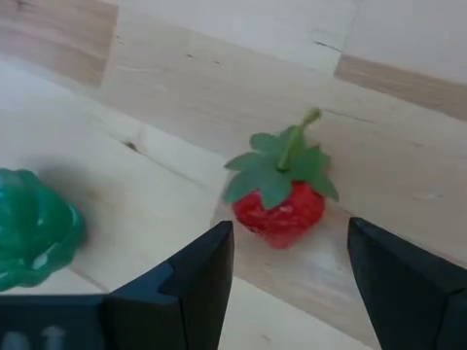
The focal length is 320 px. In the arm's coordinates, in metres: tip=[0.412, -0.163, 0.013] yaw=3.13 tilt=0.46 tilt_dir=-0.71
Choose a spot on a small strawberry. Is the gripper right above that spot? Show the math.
Small strawberry: at (280, 198)
Where the gripper would land: (289, 233)
Gap right in the image ≈ -0.001 m
Gap up in the image ≈ 0.013 m
Image right, in the arm's axes = (cos(yaw), sin(yaw)) = (cos(3.13), sin(3.13)) = (-1.000, 0.012)
Image up, in the arm's axes = (-sin(yaw), cos(yaw)) = (-0.012, -1.000)
Move = gap right × image right + gap up × image up = -0.001 × (-1.000, 0.012) + 0.013 × (-0.012, -1.000) = (0.001, -0.013) m
Target = tip + move = (0.412, -0.163) + (0.001, -0.013) = (0.413, -0.176) m
Length of the move = √(0.001² + (-0.013)²) = 0.013 m
Lined up (within 0.02 m)? 0.013 < 0.02, so yes
